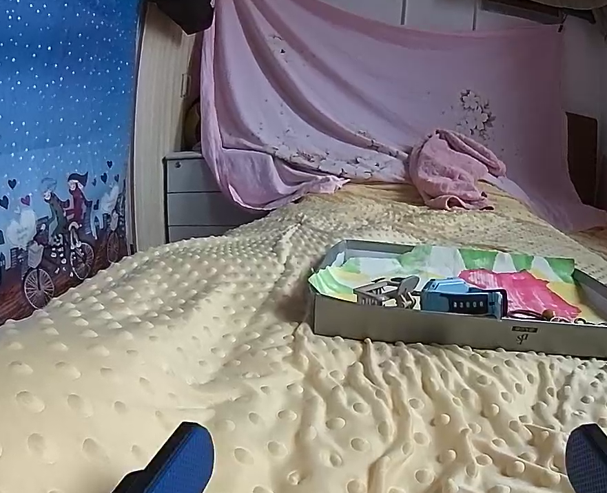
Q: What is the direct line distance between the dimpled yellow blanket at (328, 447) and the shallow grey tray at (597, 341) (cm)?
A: 27.0 centimetres
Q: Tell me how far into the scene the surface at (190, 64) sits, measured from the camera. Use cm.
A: 163.7 centimetres
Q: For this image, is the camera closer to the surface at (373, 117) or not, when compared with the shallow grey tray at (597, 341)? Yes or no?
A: no
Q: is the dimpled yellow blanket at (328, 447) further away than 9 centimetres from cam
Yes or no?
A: yes
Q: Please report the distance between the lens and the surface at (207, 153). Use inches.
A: 60.2 inches
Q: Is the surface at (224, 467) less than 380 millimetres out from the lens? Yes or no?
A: yes
